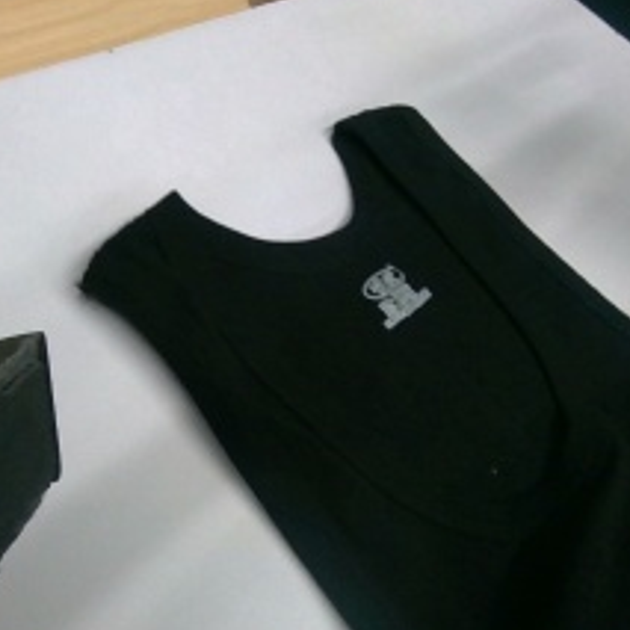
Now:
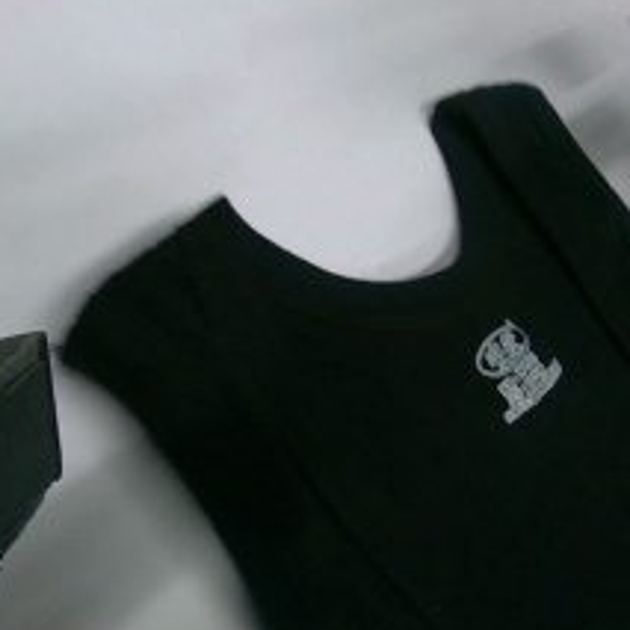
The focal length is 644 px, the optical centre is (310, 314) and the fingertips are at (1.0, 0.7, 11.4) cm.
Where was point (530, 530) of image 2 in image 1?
[404, 393]
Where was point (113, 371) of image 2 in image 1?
[113, 290]
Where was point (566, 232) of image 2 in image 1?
[436, 203]
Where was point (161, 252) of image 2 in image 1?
[138, 226]
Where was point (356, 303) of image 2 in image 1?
[273, 256]
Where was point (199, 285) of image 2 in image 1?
[163, 244]
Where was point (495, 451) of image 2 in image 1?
[378, 346]
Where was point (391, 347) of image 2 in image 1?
[299, 282]
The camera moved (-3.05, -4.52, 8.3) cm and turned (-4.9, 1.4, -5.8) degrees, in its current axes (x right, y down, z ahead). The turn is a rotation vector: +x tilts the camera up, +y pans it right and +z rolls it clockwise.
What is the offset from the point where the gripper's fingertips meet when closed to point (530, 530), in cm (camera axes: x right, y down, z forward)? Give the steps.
Match in image 1: (404, 393)
Lens distortion: small
With the camera's turn undone = (404, 393) rotated by (4.9, -1.4, 5.8) degrees = (382, 346)
Disparity in y = 346 - 530 = -184 px
Pixels from centre = 346 - 314 = 32 px
Depth = (focal length * move down - pixels from centre * move ahead) / disparity = (644 * (-4.52) - 32 * 8.3) / (-184) = (-2910.88 - 265.6) / (-184) = -3176.48 / (-184) = 17.3 cm
Right of the camera = (x - centre x) * depth / focal length = (530 - 310) * 17.3 / 644 = 5.9 cm
Down from the camera = (y - centre y) * depth / focal length = (530 - 314) * 17.3 / 644 = 5.8 cm
Offset = (right, down, depth) - fingertips = (5.9, 5.8, 17.3) - (1.0, 0.7, 11.4) = (4.9, 5.1, 5.9) cm
Would closing now pinch that exact spot? no
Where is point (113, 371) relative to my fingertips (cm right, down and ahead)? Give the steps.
Match in image 1: (113, 290)
Lens distortion: small
With the camera's turn undone = (113, 290) rotated by (4.9, -1.4, 5.8) degrees = (100, 213)
Disparity in y = 213 - 371 = -158 px
Pixels from centre = 213 - 314 = -101 px
Depth = (focal length * move down - pixels from centre * move ahead) / disparity = (644 * (-4.52) - (-101) * 8.3) / (-158) = (-2910.88 - (-838.3)) / (-158) = -2072.58 / (-158) = 13.1 cm
Right of the camera = (x - centre x) * depth / focal length = (113 - 310) * 13.1 / 644 = -4.0 cm
Down from the camera = (y - centre y) * depth / focal length = (371 - 314) * 13.1 / 644 = 1.2 cm
Offset = (right, down, depth) - fingertips = (-4.0, 1.2, 13.1) - (1.0, 0.7, 11.4) = (-5.0, 0.5, 1.7) cm
Would closing now pinch that exact spot? no
